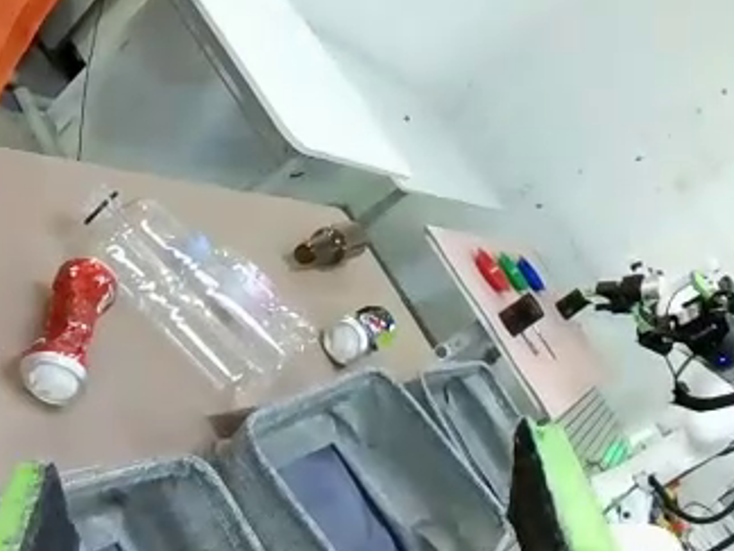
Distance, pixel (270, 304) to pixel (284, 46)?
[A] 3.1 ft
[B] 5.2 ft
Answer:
[A]
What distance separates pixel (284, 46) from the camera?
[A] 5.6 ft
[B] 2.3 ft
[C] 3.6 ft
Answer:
[A]
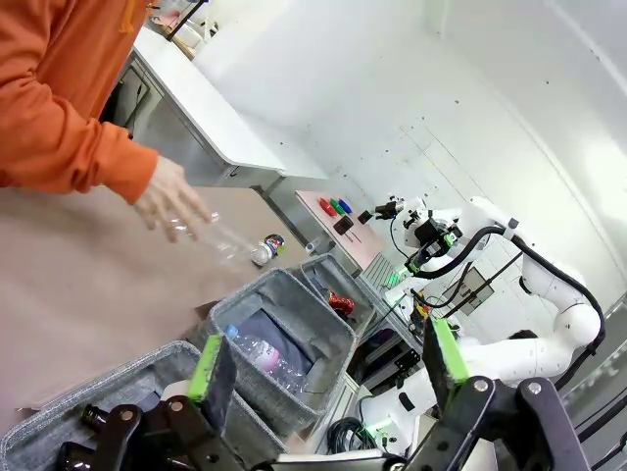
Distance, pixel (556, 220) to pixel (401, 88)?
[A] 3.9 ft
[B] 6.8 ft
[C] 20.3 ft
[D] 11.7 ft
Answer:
[B]
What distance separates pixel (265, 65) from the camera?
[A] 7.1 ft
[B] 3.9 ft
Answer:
[A]
